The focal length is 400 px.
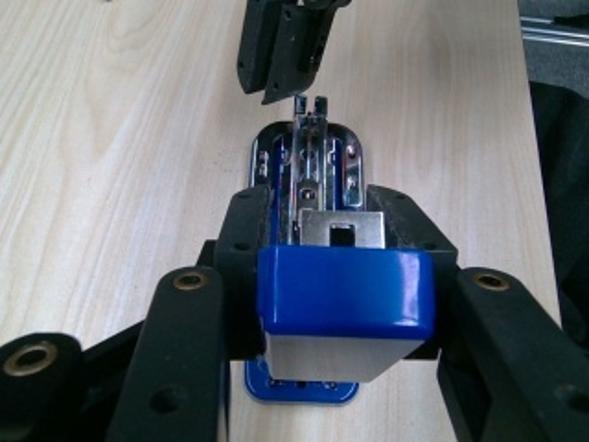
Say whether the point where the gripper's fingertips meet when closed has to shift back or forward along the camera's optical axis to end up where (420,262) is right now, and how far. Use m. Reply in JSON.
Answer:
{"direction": "back", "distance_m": 0.045}

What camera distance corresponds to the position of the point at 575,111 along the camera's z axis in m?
0.261

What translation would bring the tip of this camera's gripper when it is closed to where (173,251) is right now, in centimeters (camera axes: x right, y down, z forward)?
(-6.8, 0.8, 8.4)

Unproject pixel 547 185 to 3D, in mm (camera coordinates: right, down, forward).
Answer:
(154, -22, 243)

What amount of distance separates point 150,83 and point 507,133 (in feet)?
0.693

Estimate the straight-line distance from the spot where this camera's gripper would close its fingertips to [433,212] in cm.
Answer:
11.3

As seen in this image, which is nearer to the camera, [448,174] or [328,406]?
[328,406]

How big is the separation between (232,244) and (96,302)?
0.141m

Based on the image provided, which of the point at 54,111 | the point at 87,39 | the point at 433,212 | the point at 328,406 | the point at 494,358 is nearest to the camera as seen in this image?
the point at 494,358

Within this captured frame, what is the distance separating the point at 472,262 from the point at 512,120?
9.5 centimetres

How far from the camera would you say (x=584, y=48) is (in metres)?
1.053

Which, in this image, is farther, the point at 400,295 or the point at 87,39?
the point at 87,39

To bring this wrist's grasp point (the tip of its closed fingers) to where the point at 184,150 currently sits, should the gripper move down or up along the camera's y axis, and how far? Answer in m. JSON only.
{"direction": "up", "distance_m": 0.047}

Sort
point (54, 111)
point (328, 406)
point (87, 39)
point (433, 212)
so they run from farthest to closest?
point (87, 39), point (54, 111), point (433, 212), point (328, 406)

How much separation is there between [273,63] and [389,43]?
0.127 meters

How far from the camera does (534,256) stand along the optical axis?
0.198 meters

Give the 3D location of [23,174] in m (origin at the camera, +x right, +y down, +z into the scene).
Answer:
(-0.148, -0.025, 0.214)

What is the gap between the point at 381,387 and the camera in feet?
0.570

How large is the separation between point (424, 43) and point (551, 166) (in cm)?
11.1

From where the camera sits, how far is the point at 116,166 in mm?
216

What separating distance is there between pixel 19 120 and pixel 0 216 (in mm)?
61

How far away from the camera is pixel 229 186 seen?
212mm

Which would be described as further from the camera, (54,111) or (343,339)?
(54,111)

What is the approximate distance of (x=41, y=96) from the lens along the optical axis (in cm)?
23.5

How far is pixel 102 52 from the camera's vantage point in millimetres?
249

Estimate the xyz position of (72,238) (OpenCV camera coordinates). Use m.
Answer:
(-0.112, 0.009, 0.200)

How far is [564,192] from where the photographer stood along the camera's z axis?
23.8cm
